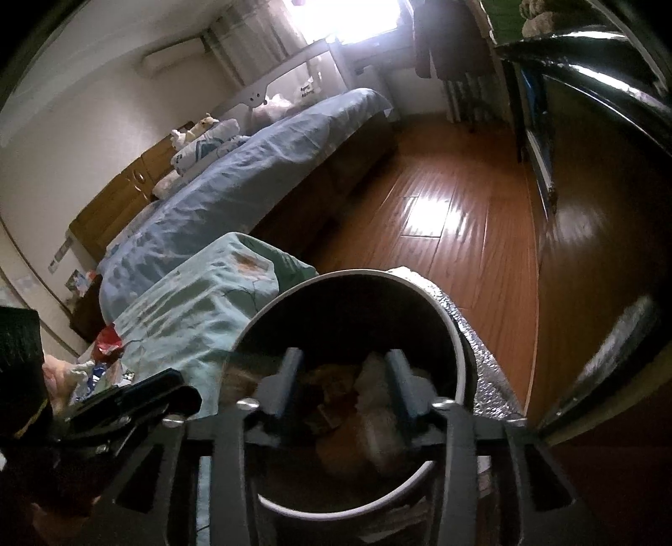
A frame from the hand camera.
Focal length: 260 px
**Question:** What's the spatial distance between the surface at column 166, row 141 and the surface at column 351, row 99?
**Answer:** Approximately 2.02 m.

**Question:** What is the depth value of the surface at column 509, row 356?
**Answer:** Approximately 0.50 m.

**Question:** Give me the direct distance from the surface at column 509, row 356 to the surface at column 350, row 85.
**Answer:** Approximately 1.69 m.

**Question:** Is the surface at column 166, row 141 more in the foreground than the surface at column 350, row 85? Write 1 for yes and 0 for no.
**Answer:** 0

**Question:** From where the camera stands, is the surface at column 351, row 99 or the surface at column 442, row 152 closer?
**Answer:** The surface at column 351, row 99.

**Question:** Can you tell how far the surface at column 552, row 206 is from the camera?
**Answer:** Approximately 0.29 m.

